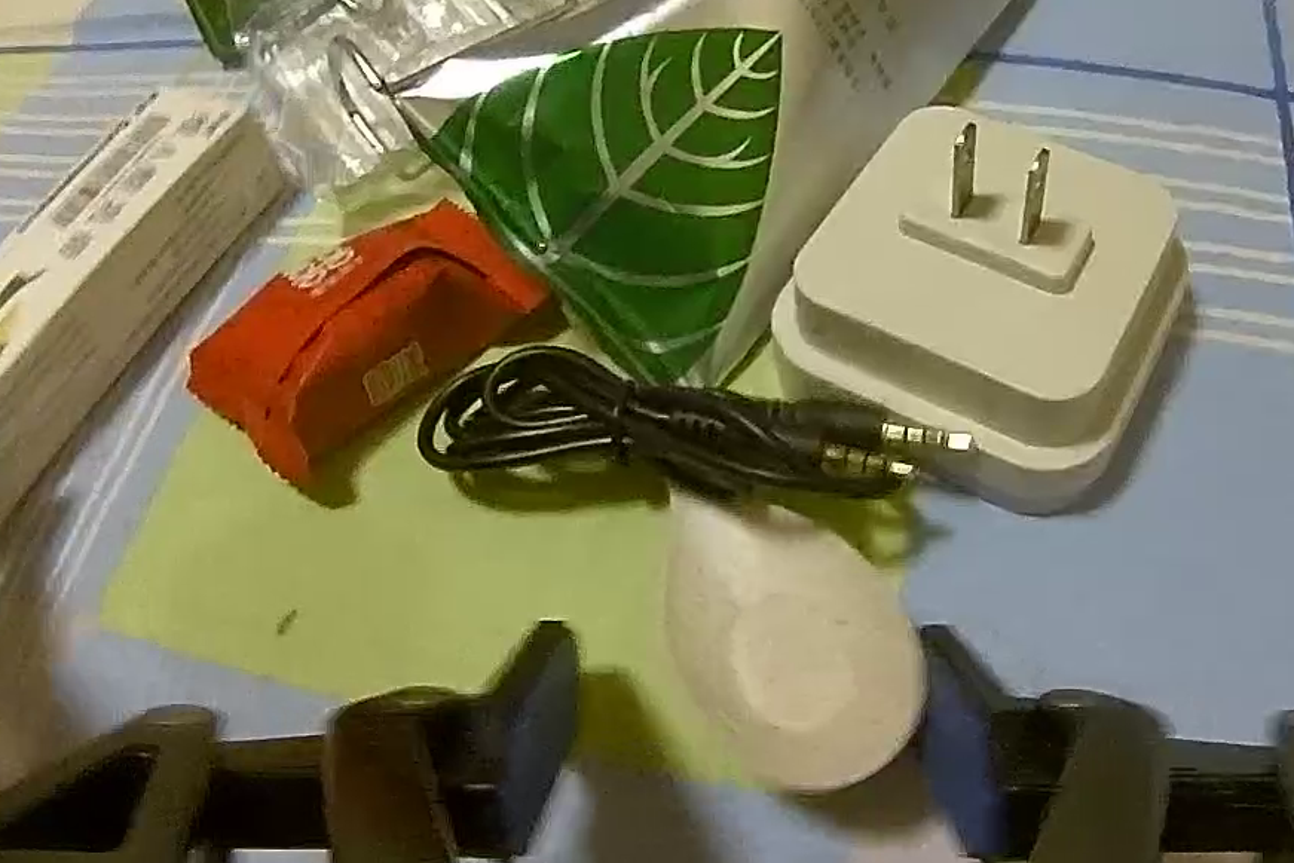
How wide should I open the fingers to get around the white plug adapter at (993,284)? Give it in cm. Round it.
6

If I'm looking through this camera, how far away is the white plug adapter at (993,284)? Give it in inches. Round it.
7

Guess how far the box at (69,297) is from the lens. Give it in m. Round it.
0.20

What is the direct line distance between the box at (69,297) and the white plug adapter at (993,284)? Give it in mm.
180

